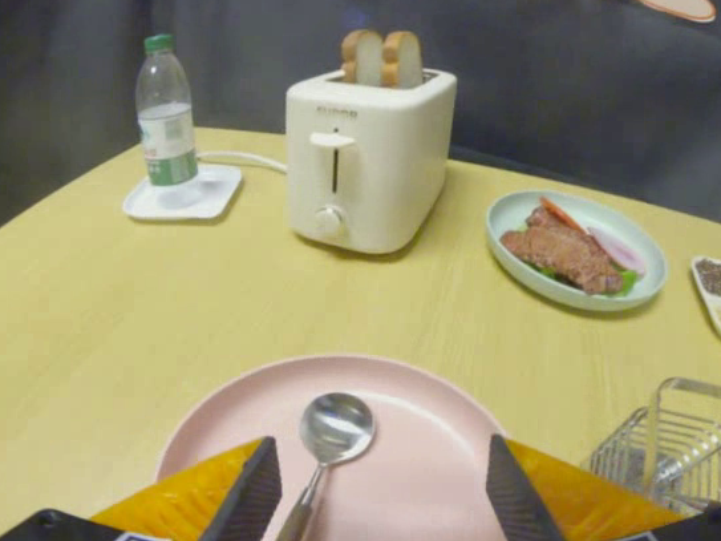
Depth of the surface at (71, 395) from the viewer? Answer in centimeters. Answer in JSON.
Answer:
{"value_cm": 27.3}
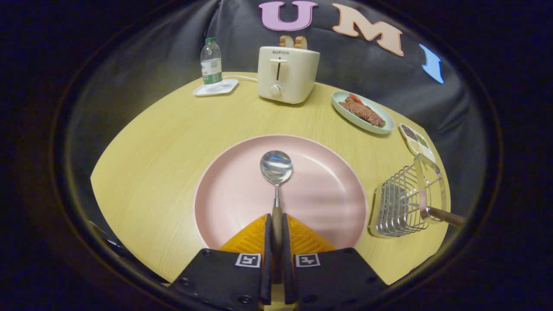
Depth of the surface at (224, 100) from the viewer? Answer in centimeters. Answer in JSON.
Answer:
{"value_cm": 34.3}
